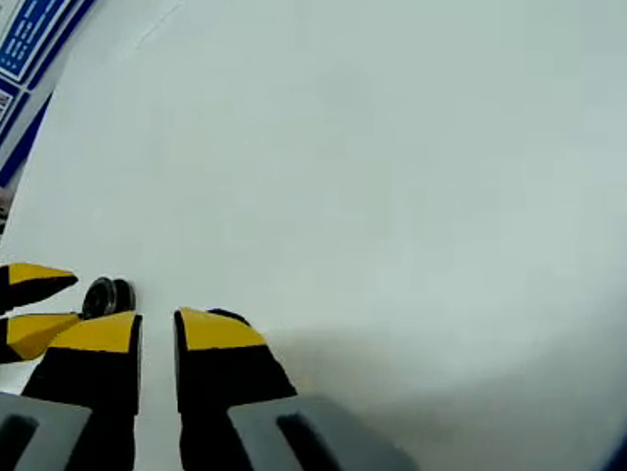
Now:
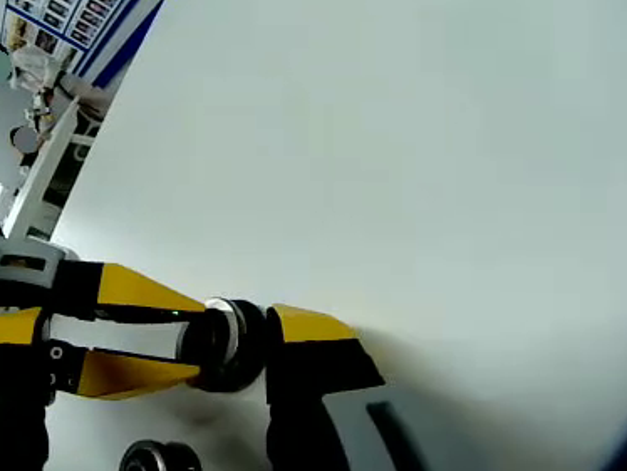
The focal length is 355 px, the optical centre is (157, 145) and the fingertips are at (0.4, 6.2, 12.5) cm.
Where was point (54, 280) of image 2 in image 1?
out of view
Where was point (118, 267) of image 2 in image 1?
[19, 265]
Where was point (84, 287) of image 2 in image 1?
[0, 280]
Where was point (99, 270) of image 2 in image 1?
[7, 269]
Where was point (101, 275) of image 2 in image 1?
[8, 271]
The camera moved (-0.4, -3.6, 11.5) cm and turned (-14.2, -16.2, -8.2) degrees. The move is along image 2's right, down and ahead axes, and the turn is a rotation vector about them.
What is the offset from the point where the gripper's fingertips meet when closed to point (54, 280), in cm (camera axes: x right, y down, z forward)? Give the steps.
Match in image 1: out of view, so can't triangulate
Depth by eye ≈ 14.9 cm
Right of the camera ≈ -4.7 cm
Down from the camera ≈ 6.2 cm
From the fingertips = (right, down, depth) - fingertips = (-4.7, 6.2, 14.9) - (0.4, 6.2, 12.5) = (-5.1, 0.0, 2.4) cm
Between the fingers? no
